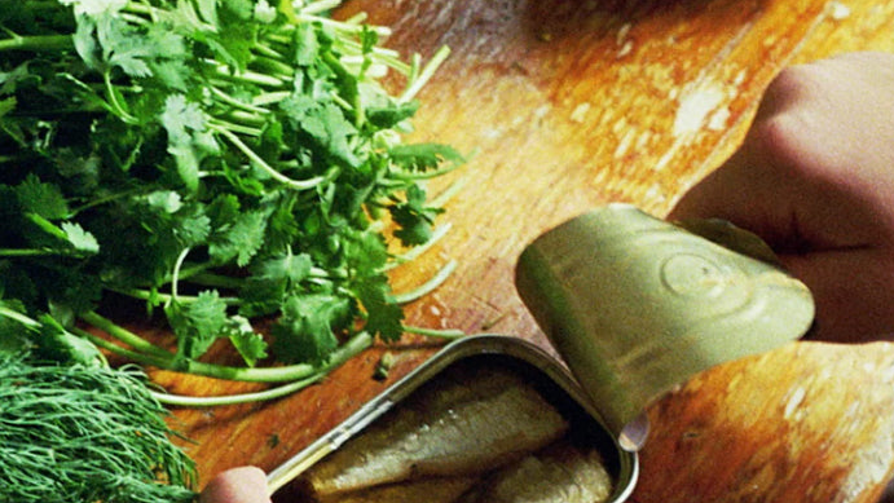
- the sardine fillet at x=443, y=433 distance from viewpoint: 565mm
